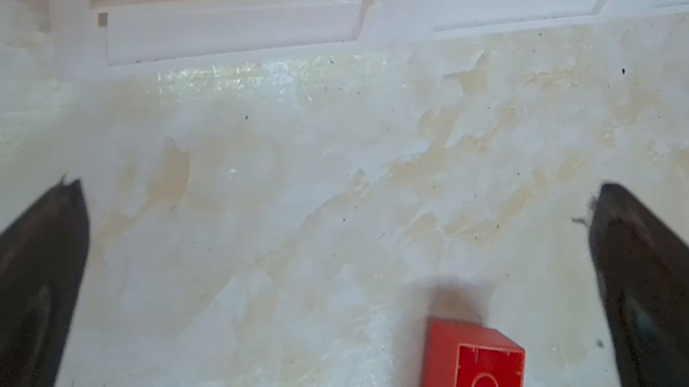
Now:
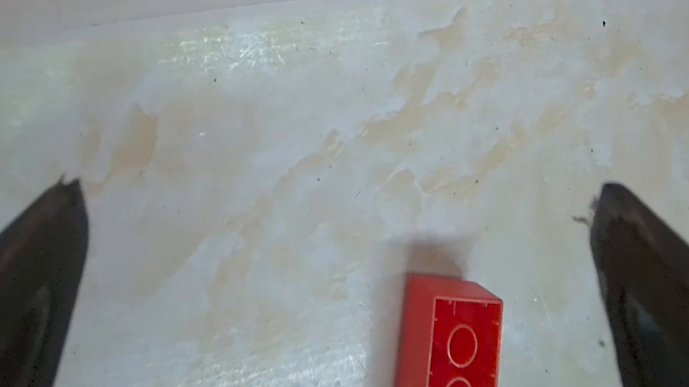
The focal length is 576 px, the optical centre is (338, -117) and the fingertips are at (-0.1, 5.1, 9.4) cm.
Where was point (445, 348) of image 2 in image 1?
out of view
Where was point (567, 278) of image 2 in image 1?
[585, 328]
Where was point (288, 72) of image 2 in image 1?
[316, 111]
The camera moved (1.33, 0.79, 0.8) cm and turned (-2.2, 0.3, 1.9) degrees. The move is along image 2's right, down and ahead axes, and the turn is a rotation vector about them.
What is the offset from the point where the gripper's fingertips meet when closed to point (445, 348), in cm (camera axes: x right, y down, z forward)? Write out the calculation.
In image 1: out of view, so can't triangulate
Depth by eye ≈ 21.7 cm
Right of the camera ≈ 4.1 cm
Down from the camera ≈ 16.5 cm
From the fingertips = (right, down, depth) - fingertips = (4.1, 16.5, 21.7) - (-0.1, 5.1, 9.4) = (4.2, 11.4, 12.3) cm
Would closing now pinch that exact spot? no
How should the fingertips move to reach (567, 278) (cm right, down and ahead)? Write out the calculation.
In image 1: (585, 328)
Lens distortion: small
Corrected for the turn = (585, 328) rotated by (2.2, -0.3, -1.9) degrees = (588, 285)
Parallax in x = 588 - 567 = 21 px
Pixels from centre = 588 - 338 = 250 px
Depth = (focal length · move right - pixels from centre · move ahead) / parallax = (576 · 1.33 - 250 · 0.8) / 21 = (766.08 - 200) / 21 = 566.08 / 21 = 27.0 cm
Right of the camera ≈ 10.8 cm
Down from the camera ≈ 17.4 cm
From the fingertips = (right, down, depth) - fingertips = (10.8, 17.4, 27.0) - (-0.1, 5.1, 9.4) = (10.9, 12.3, 17.6) cm
Would closing now pinch that exact spot? no
